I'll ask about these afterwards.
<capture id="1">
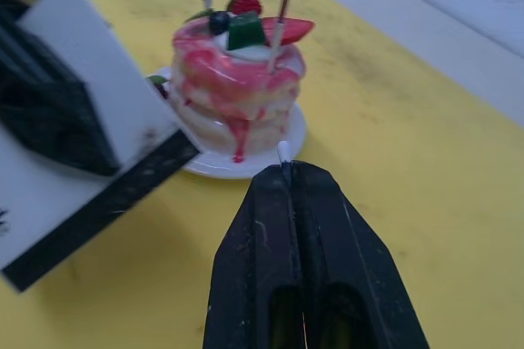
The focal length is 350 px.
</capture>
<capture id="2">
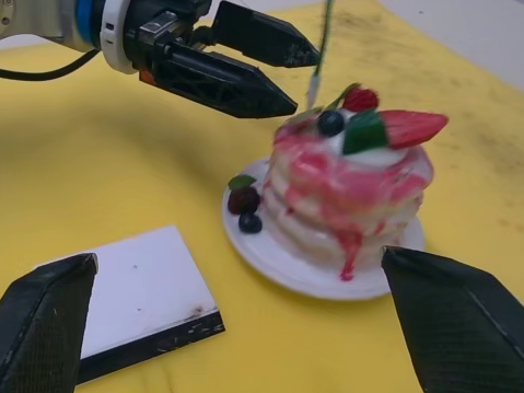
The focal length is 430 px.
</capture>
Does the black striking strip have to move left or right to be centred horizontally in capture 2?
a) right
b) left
a
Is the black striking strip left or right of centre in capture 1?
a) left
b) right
a
